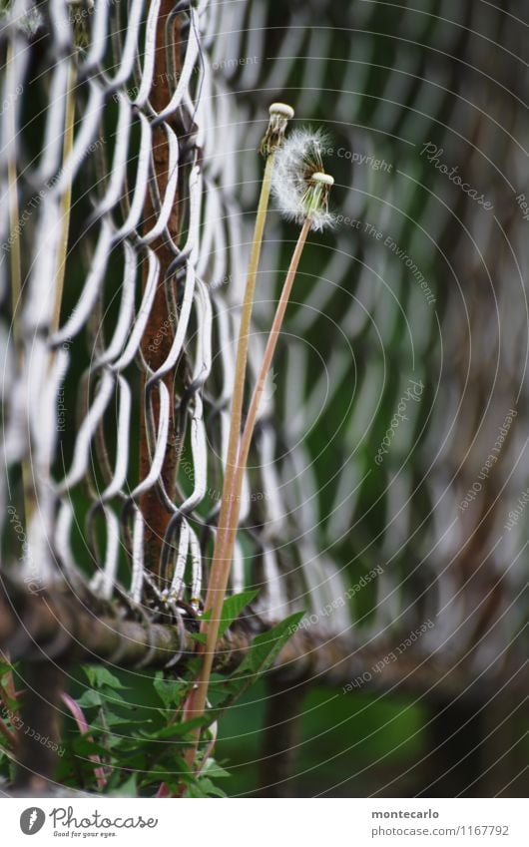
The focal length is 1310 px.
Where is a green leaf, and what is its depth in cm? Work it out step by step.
Location: (257, 661)
Edges: (209, 721), (298, 612)
Apparent size = √((298 − 209)² + (721 − 612)²) = 141 px
True size ≈ 5.4 cm
Depth = focal length × true size / apparent size = 1310 × 5.4 / 141 = 50.2 cm
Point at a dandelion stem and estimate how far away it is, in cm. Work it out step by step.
Location: (230, 472)
Edges: (190, 761), (269, 158)
Apparent size = √((269 − 190)² + (761 − 158)²) = 608 px
True size ≈ 23.9 cm
Depth = focal length × true size / apparent size = 1310 × 23.9 / 608 = 51.5 cm
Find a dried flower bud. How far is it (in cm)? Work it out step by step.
Location: (275, 128)
Edges: (265, 156), (284, 103)
Apparent size = √((284 − 265)² + (156 − 103)²) = 56 px
True size ≈ 2.3 cm
Depth = focal length × true size / apparent size = 1310 × 2.3 / 56 = 53.8 cm
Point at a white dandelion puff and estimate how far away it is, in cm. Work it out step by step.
Location: (302, 179)
Edges: (297, 130), (312, 228)
Apparent size = √((312 − 297)² + (228 − 130)²) = 99 px
True size ≈ 4.1 cm
Depth = focal length × true size / apparent size = 1310 × 4.1 / 99 = 54.3 cm
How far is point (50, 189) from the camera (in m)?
0.515
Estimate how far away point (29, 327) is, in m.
0.509
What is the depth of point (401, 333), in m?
0.577
